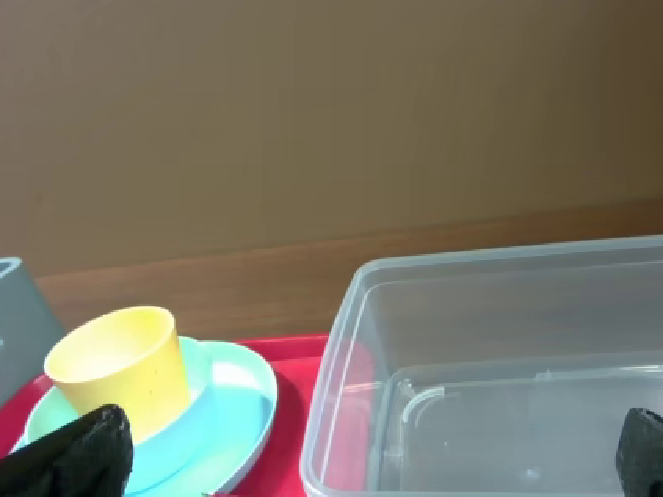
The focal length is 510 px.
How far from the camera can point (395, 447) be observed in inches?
12.64

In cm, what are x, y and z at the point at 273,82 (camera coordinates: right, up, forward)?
(-6.2, 18.1, 56.0)

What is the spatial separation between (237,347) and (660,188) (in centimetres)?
49.7

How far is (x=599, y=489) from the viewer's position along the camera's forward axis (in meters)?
0.26

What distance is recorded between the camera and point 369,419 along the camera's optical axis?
31.1 cm

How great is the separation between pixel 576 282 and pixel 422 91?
0.31 meters

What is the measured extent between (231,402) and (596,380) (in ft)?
0.85

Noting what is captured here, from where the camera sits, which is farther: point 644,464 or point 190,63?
point 190,63

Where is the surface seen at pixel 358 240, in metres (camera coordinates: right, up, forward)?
(0.034, 0.010, 0.621)

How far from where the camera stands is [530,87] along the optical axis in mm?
525

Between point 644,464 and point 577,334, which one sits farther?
point 577,334

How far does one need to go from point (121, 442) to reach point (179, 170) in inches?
22.02

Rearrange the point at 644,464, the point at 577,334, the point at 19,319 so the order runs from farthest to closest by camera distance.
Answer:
the point at 19,319
the point at 577,334
the point at 644,464

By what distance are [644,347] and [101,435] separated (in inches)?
13.27

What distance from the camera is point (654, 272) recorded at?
0.29 meters

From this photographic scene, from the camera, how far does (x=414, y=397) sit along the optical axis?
355 mm

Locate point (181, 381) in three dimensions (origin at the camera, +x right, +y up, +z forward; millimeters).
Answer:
(-94, -84, 331)

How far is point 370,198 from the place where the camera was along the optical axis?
1.986ft

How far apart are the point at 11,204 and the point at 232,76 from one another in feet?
1.12

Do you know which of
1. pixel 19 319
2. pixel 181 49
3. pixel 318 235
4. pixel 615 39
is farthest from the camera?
pixel 318 235

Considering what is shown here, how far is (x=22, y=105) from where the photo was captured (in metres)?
0.61

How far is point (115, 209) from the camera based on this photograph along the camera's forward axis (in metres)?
0.66

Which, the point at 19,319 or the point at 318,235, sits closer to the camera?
the point at 19,319
